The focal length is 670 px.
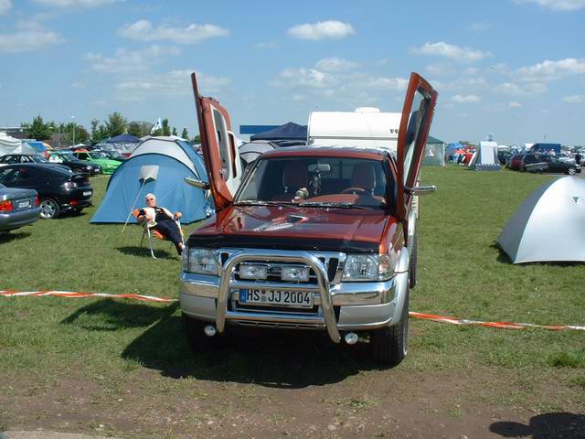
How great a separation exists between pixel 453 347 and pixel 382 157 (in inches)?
84.3

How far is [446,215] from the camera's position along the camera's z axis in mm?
19250

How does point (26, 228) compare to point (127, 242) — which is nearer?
point (127, 242)

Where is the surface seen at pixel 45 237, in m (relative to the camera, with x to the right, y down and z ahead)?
(-5.49, 0.40, 14.95)

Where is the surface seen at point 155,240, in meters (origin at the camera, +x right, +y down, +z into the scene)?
(-2.88, 0.43, 14.17)

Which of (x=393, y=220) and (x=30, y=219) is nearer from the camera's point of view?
(x=393, y=220)

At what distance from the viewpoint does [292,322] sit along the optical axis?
17.8 ft

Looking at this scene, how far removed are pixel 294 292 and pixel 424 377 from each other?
146 cm

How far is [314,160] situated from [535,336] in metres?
2.96

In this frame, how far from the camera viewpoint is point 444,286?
9711mm

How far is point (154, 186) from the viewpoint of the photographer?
16.8 m

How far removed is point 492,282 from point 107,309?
18.2ft

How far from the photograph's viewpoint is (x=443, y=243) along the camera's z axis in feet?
46.1

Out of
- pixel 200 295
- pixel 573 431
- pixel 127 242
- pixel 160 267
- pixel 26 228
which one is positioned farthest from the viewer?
pixel 26 228

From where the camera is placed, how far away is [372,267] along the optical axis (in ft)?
17.8

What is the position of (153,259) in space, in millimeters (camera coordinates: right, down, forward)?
(-2476, 706, 11961)

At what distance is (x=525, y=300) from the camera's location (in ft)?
29.0

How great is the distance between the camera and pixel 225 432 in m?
4.71

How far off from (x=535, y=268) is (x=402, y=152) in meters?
5.66

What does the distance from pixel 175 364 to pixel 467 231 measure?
10976mm

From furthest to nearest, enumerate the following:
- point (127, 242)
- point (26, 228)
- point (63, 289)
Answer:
point (26, 228)
point (127, 242)
point (63, 289)

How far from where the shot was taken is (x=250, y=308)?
5543mm

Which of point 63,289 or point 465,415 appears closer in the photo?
point 465,415
